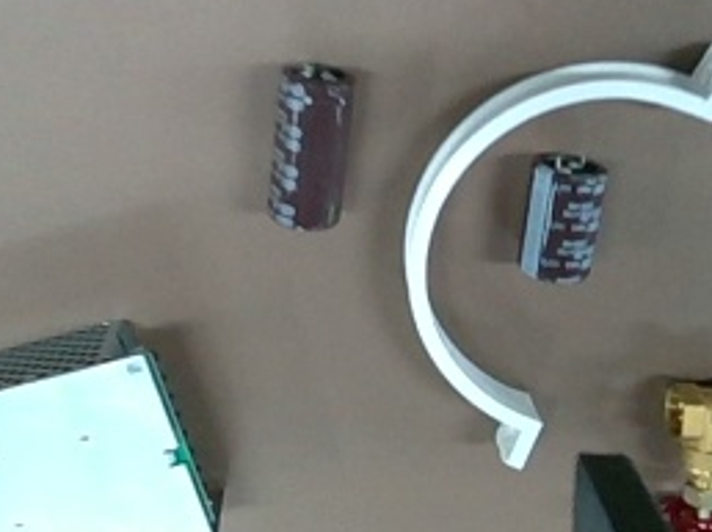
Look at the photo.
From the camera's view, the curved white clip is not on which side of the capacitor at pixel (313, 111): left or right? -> left
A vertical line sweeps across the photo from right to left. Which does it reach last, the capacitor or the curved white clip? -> the capacitor
